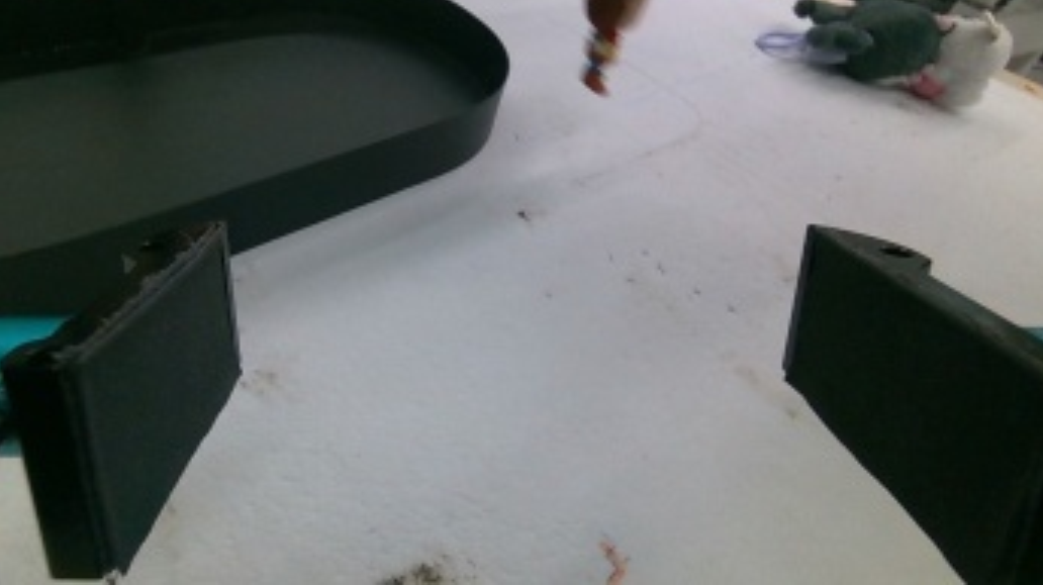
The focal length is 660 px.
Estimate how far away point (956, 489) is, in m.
0.066
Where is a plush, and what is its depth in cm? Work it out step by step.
Location: (929, 53)
Edge pixels: (894, 83), (908, 0)
Size in pixels = sqrt((908 - 894)^2 + (83 - 0)^2) = 84 px
Real size ≈ 5.7 cm
Depth = focal length * real size / size in pixels = 660 * 5.7 / 84 = 44.8 cm
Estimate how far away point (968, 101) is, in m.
0.470
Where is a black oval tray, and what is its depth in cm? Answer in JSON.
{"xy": [46, 122], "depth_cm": 26.2}
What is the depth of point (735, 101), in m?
0.428
